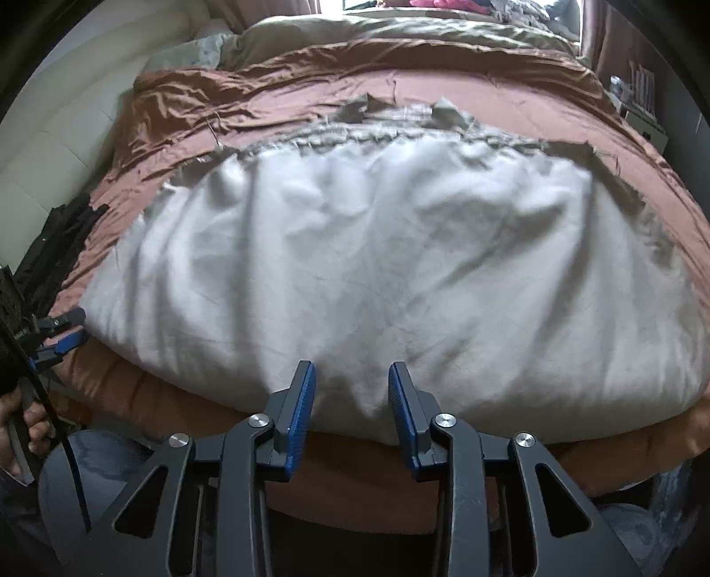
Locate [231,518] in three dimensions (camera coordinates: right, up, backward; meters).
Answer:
(-0.025, -0.045, -0.042)

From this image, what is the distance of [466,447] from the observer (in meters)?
0.065

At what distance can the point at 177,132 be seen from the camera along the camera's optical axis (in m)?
0.630

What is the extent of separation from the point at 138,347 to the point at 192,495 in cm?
21.5

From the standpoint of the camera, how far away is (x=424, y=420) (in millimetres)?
78

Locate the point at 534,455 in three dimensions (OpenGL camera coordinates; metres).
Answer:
(0.051, -0.042, -0.058)

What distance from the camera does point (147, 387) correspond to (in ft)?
0.762

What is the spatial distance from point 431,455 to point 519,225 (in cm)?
15.5

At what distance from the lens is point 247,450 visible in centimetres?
6.4

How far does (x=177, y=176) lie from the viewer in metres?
0.342

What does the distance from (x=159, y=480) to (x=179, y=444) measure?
1.3cm

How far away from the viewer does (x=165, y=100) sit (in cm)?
63.0

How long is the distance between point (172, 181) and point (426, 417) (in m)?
0.459

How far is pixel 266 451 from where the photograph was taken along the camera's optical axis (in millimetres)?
68
